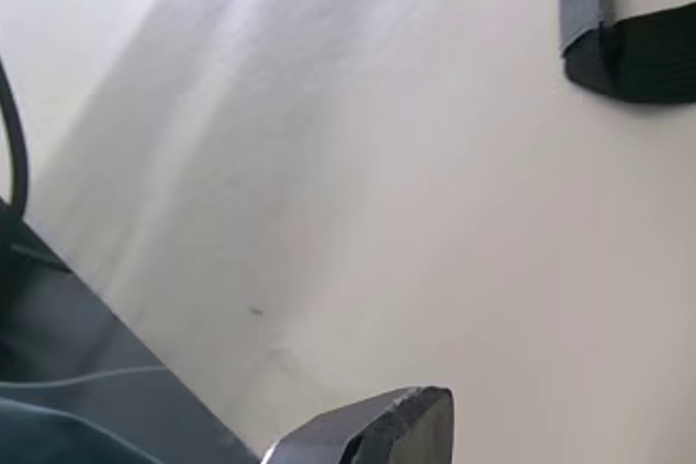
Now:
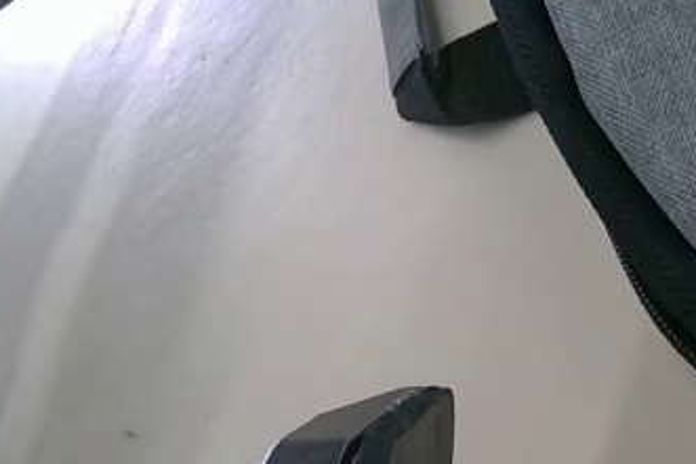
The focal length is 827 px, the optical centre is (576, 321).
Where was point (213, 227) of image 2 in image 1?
[358, 137]
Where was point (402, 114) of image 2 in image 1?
[569, 76]
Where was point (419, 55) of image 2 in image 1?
[597, 26]
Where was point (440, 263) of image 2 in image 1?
[583, 224]
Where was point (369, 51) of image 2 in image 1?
[537, 6]
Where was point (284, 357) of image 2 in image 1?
[418, 275]
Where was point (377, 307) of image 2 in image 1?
[516, 250]
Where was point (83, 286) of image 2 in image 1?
[217, 162]
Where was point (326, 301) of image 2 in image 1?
[466, 232]
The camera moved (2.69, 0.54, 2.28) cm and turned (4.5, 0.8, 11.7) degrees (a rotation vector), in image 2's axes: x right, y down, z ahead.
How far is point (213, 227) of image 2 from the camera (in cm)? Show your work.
Same point in image 1: (358, 137)
Lens distortion: small
Corrected for the turn = (358, 137) rotated by (-4.5, -0.8, -11.7) degrees = (322, 252)
Parallax in x = 322 - 213 = 109 px
Pixels from centre = 322 - 576 = -254 px
Depth = (focal length * move right - pixels from centre * move ahead) / parallax = (827 * 2.69 - (-254) * 2.28) / 109 = (2224.63 - (-579.12)) / 109 = 2803.75 / 109 = 25.7 cm
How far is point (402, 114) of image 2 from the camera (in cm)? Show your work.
Same point in image 1: (569, 76)
Lens distortion: small
Corrected for the turn = (569, 76) rotated by (-4.5, -0.8, -11.7) degrees = (516, 152)
Parallax in x = 516 - 402 = 114 px
Pixels from centre = 516 - 576 = -60 px
Depth = (focal length * move right - pixels from centre * move ahead) / parallax = (827 * 2.69 - (-60) * 2.28) / 114 = (2224.63 - (-136.8)) / 114 = 2361.43 / 114 = 20.7 cm
